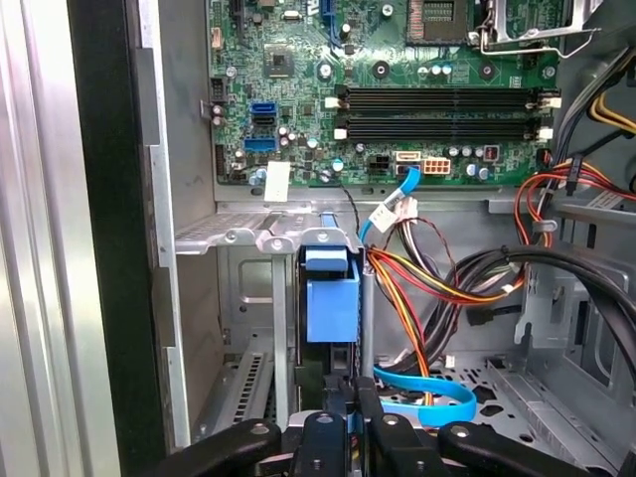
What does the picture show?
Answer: A black gripper reaches into an open computer case containing a green circuit board, a metal drive cage and bundles of coloured cables.
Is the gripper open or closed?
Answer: The gripper looks closed, with its black fingers together.
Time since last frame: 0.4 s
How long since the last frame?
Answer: 0.4 s
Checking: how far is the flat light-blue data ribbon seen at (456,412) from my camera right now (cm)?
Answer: The flat light-blue data ribbon seen at (456,412) sits 16.3 centimetres from the camera.
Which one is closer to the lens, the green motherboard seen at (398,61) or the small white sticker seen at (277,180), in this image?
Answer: Looking at the green motherboard seen at (398,61) and the small white sticker seen at (277,180), what sits nearer the lens is the small white sticker.
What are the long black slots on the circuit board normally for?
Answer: Holding memory (RAM) modules.
